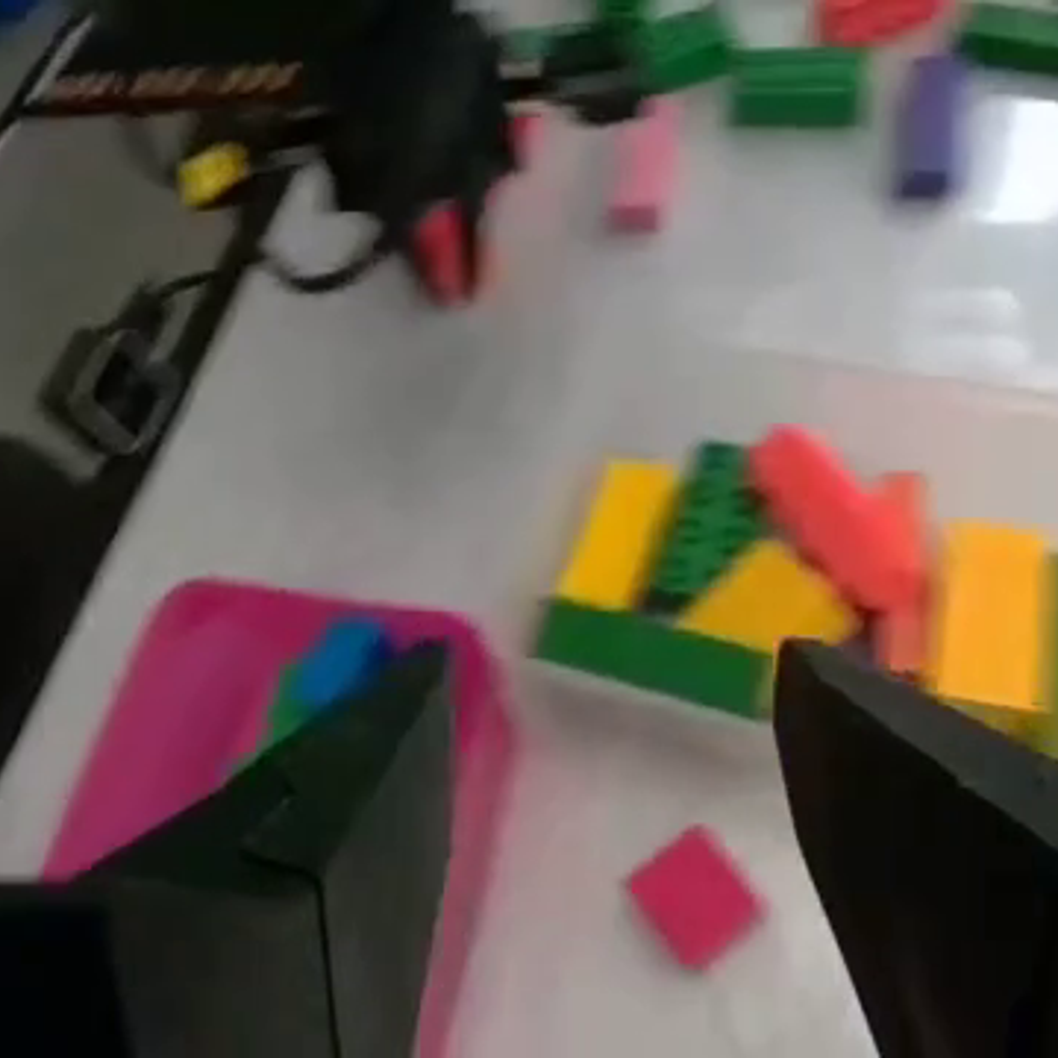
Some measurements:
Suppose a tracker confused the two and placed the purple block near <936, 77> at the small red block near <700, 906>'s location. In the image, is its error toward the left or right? left
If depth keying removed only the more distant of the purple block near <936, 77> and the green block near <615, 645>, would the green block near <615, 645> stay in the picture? yes
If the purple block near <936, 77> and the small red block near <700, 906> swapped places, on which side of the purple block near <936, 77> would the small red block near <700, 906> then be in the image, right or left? right
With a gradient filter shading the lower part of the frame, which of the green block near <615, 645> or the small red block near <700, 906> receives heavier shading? the small red block
